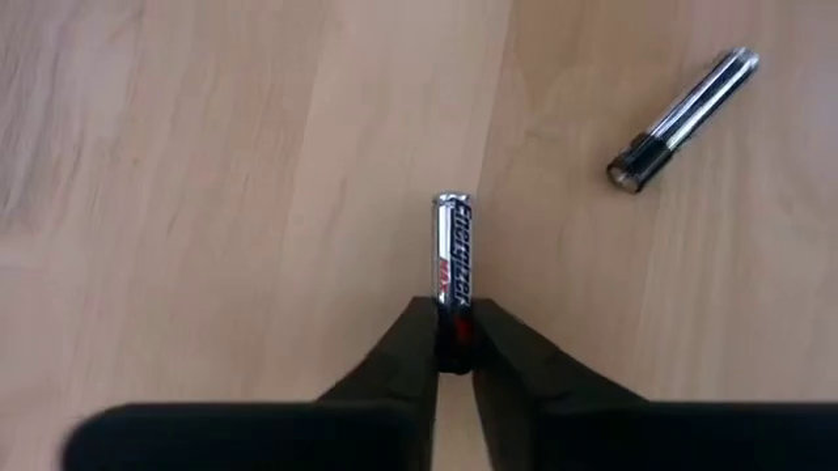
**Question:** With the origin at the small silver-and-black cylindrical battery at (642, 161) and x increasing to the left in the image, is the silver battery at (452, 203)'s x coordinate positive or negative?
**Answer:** Positive.

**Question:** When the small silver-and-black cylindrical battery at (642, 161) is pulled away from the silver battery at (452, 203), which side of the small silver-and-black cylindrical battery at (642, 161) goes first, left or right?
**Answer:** Right.

